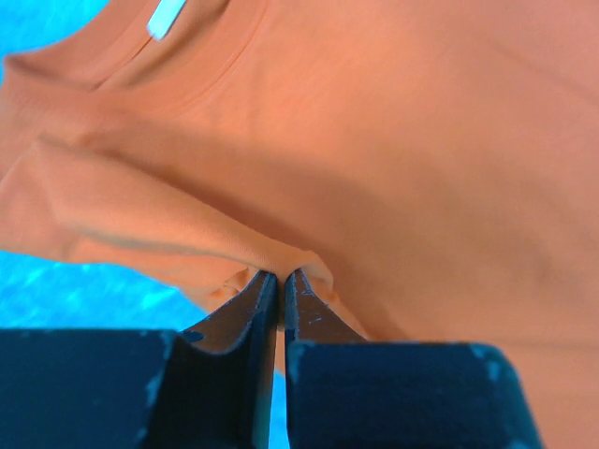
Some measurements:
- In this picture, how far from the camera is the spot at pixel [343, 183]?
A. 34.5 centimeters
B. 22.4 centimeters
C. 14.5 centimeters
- B
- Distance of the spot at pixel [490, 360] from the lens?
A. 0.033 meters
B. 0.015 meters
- A
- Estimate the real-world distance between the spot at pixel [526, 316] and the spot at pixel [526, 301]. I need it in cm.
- 1.1 centimeters
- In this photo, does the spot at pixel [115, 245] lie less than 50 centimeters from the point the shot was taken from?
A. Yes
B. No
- A
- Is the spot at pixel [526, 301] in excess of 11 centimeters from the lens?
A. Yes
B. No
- A
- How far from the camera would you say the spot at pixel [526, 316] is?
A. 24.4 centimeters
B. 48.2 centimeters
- A
